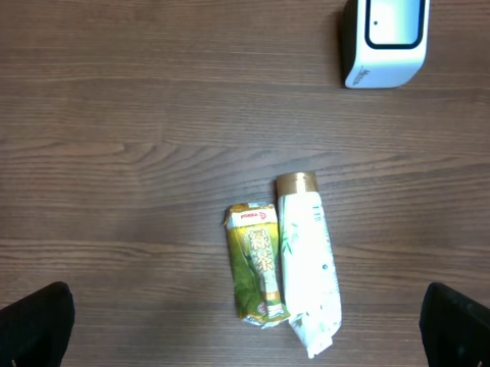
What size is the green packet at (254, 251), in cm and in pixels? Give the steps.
Physical size: about 13.6 cm
Edge pixels: (248, 204), (264, 327)
Apparent size = sqrt((264 - 248)^2 + (327 - 204)^2) = 124 px
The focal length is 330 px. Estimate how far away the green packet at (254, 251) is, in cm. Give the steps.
Distance from the camera = focal length * physical size / apparent size = 330 * 13.6 / 124 = 36.2 cm
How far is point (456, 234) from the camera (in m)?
0.432
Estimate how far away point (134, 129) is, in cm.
42.1
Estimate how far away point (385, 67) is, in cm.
40.2
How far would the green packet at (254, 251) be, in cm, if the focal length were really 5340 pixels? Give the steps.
Distance from the camera = focal length * physical size / apparent size = 5340 * 13.6 / 124 = 585.7 cm
